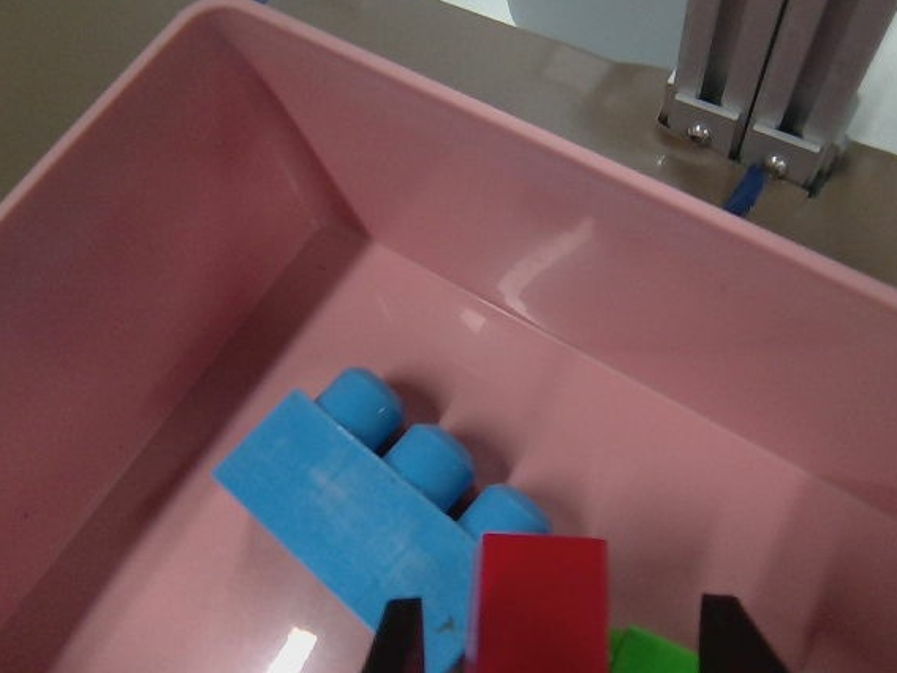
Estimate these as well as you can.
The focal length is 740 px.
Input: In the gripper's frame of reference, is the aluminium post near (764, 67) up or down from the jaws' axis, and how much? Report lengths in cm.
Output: For the arm to point straight at the aluminium post near (764, 67), its up/down shift in the gripper's frame is 15 centimeters up.
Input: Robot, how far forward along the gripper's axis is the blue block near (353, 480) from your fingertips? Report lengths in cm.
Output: I'd say 7 centimeters.
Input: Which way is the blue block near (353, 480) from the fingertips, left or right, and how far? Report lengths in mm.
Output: Roughly 59 millimeters to the left for the blue block near (353, 480).
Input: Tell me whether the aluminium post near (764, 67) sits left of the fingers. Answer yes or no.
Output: no
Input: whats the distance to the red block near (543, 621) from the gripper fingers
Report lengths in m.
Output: Looks like 0.01 meters.
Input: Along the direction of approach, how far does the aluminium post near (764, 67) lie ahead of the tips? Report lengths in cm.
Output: I'd say 10 centimeters.
